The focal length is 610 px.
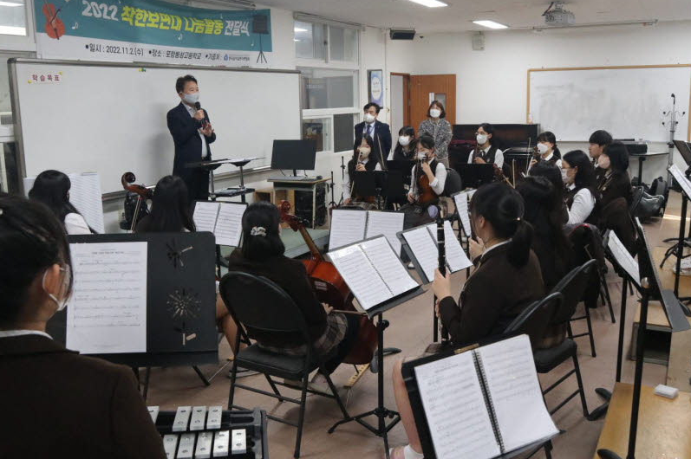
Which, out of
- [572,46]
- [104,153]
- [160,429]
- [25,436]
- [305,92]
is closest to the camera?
[25,436]

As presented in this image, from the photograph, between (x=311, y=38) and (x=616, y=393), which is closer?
(x=616, y=393)

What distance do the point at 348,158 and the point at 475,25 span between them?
2.92 m

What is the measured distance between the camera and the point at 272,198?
7.28 m

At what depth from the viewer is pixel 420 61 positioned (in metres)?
11.2

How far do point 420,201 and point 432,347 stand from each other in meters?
3.28

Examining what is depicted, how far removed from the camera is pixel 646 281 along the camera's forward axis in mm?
2062

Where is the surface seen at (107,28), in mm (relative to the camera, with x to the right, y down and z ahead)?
(-2080, -1760, 5352)

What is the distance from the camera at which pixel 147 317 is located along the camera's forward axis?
6.54 feet

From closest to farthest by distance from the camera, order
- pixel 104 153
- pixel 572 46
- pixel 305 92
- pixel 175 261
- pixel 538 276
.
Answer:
pixel 175 261
pixel 538 276
pixel 104 153
pixel 305 92
pixel 572 46

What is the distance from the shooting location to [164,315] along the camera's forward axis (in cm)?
201

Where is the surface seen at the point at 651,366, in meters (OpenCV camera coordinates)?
(1.79, 0.80, 3.54)

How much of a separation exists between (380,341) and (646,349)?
2.04 meters

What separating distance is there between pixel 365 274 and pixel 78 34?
12.6 ft

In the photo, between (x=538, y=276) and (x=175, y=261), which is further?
(x=538, y=276)

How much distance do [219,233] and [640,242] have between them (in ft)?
8.35

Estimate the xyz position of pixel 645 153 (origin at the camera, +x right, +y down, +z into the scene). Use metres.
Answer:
(4.53, -1.14, 9.12)

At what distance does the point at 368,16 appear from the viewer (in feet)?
27.3

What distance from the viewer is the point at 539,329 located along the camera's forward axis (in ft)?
7.86

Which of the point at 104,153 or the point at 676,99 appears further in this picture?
the point at 676,99

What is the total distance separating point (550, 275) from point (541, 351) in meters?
0.54

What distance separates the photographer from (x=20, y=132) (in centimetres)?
472

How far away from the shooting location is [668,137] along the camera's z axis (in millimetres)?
9747
